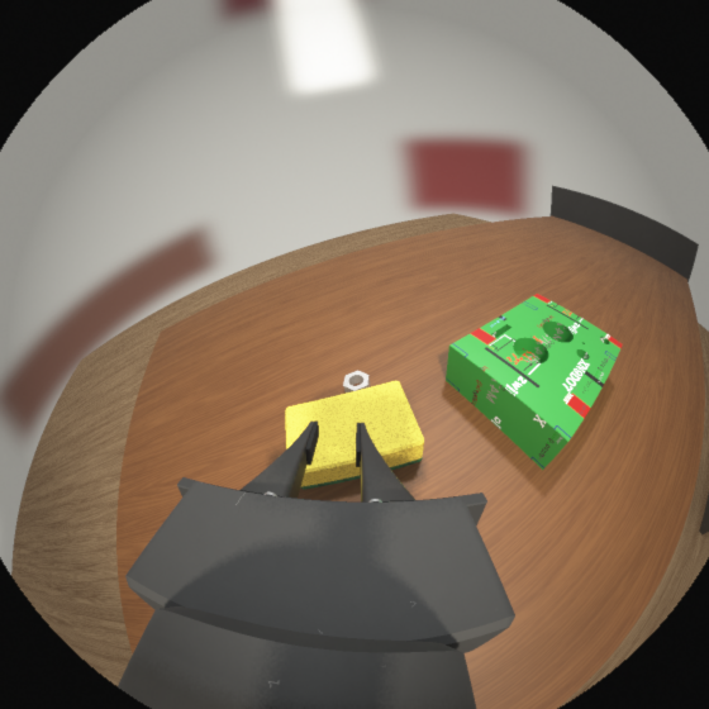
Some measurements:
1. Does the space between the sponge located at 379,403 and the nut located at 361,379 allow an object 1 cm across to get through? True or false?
True.
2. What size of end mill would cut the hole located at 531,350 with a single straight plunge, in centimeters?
4
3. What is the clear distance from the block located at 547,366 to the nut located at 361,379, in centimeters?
8
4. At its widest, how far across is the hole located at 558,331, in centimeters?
4
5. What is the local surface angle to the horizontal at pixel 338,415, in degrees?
0
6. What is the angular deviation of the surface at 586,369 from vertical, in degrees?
90
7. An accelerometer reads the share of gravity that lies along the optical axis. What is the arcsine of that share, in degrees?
40
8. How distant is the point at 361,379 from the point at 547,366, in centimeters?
19
